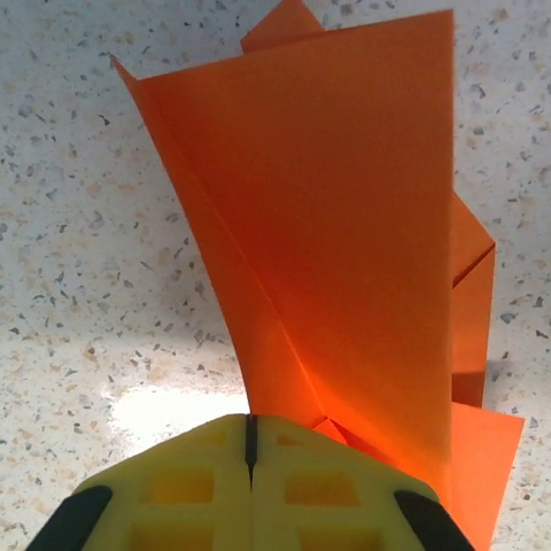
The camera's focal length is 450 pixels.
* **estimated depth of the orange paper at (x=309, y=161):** 9.9 cm
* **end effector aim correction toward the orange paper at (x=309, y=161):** 1.2 cm right, 5.0 cm up
